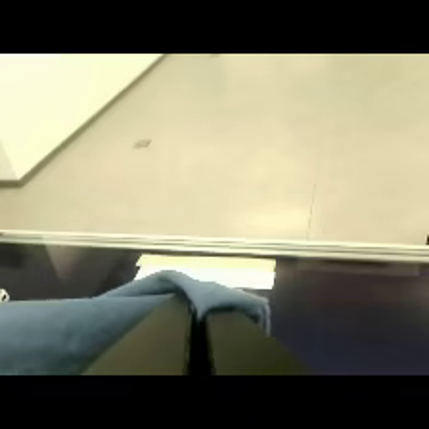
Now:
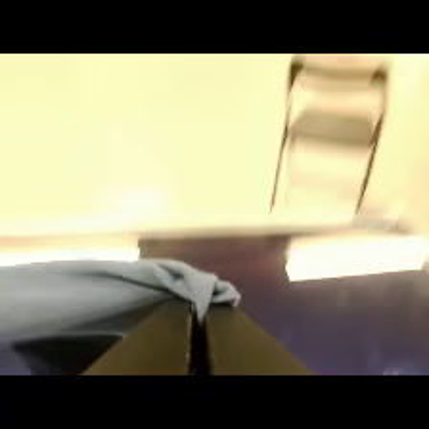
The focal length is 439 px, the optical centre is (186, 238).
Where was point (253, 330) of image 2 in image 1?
on the gripper
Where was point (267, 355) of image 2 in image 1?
on the gripper
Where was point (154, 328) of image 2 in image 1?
on the gripper
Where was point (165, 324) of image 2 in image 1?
on the gripper
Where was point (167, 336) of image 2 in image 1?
on the gripper
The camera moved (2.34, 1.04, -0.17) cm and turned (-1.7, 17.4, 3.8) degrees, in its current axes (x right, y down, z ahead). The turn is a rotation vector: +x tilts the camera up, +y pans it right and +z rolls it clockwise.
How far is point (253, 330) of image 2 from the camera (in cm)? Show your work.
Match in image 1: it moves with the camera, so can't triangulate
Estimated depth ≈ 12.3 cm
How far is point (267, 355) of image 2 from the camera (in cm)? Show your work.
Match in image 1: it moves with the camera, so can't triangulate
Estimated depth ≈ 10.8 cm
